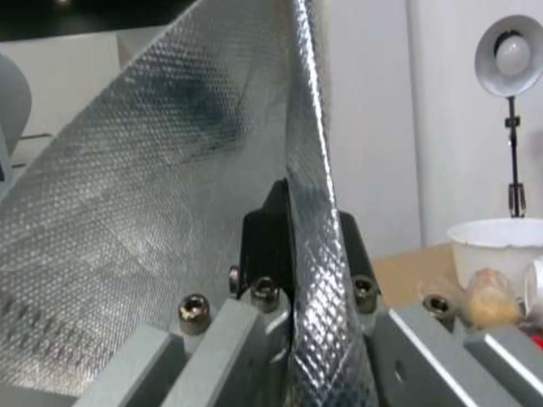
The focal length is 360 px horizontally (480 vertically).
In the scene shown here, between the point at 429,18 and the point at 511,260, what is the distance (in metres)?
0.87

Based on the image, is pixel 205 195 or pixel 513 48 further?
pixel 513 48

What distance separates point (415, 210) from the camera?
1452mm

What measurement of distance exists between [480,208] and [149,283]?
1.26m

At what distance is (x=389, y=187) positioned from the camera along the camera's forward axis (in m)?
1.43

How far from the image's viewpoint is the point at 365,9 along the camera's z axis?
1.34 metres

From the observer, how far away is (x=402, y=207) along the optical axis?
1445mm

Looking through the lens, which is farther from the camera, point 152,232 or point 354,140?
point 354,140

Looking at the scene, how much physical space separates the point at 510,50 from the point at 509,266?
308 millimetres

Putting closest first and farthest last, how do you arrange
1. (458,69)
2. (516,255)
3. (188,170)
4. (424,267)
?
1. (188,170)
2. (516,255)
3. (424,267)
4. (458,69)

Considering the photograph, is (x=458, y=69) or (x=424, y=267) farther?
(x=458, y=69)

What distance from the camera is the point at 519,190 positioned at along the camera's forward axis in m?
0.87

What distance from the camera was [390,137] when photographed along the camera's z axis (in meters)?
1.40

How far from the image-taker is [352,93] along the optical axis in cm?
137.1

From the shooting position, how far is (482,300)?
589mm

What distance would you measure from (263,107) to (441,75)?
1.30 m

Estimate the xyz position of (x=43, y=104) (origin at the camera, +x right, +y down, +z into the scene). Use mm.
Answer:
(-1874, -614, 2859)

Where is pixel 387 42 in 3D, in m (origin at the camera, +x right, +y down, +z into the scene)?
(0.444, -0.462, 1.357)

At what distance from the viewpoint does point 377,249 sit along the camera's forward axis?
145.0cm

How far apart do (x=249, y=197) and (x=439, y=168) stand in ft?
4.43

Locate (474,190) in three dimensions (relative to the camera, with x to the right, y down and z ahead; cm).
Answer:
(67.3, -3.3, 119.7)

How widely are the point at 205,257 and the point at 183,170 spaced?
3.4 centimetres

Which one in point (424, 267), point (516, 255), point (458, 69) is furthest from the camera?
point (458, 69)
